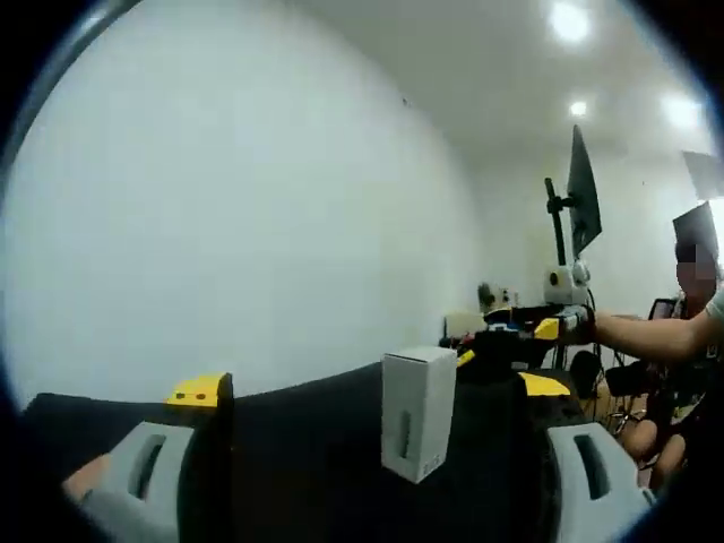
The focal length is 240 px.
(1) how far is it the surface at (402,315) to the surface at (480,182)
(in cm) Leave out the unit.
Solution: 207.1
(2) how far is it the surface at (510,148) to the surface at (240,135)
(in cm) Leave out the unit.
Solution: 256.5
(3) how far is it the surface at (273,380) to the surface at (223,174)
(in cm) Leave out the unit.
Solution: 52.7
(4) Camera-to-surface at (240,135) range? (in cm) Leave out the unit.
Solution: 49.1
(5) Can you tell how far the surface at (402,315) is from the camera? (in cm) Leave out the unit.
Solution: 101.4
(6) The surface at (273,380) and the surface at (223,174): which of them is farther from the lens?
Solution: surface at (273,380)
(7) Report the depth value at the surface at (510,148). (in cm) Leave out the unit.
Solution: 197.0
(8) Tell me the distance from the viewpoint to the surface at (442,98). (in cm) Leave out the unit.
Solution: 151.0
